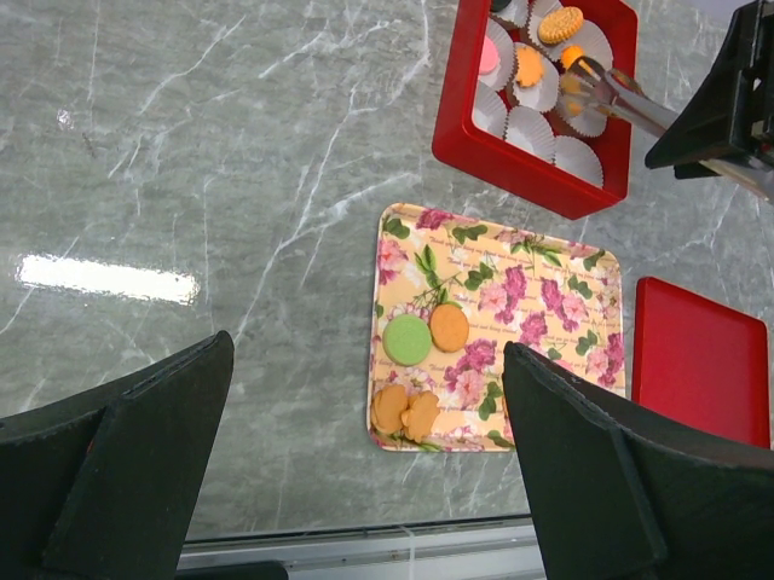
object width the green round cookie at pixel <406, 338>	4.4 cm
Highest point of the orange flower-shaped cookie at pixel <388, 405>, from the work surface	2.5 cm
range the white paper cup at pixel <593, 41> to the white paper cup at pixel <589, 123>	11.4 cm
